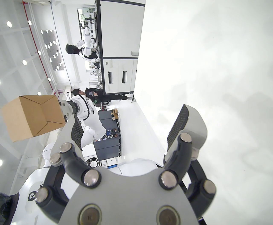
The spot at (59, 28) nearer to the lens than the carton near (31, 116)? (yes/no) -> no
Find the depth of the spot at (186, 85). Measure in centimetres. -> 31.5 centimetres
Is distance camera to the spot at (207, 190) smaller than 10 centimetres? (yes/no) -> yes
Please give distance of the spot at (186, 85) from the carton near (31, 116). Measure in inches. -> 15.7 inches
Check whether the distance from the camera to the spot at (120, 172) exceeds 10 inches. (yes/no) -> yes
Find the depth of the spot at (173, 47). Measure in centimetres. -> 34.4 centimetres
